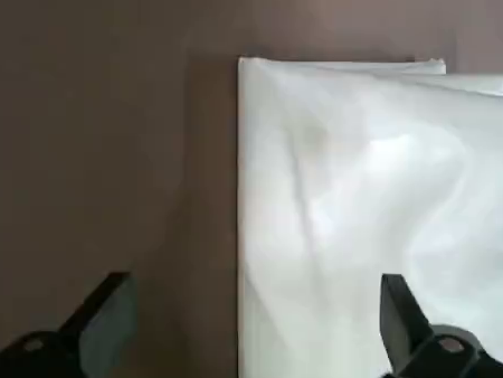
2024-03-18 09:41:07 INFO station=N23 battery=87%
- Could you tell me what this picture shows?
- A folded white cloth lies on a brown surface, with the two dark fingers of a gripper showing at the bottom of the view.
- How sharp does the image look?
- Somewhat soft and slightly blurry.
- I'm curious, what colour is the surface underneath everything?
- The surface is brown.
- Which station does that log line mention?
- The log line mentions station N23.
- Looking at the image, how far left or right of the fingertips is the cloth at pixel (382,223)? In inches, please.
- Right 2.3 inches.
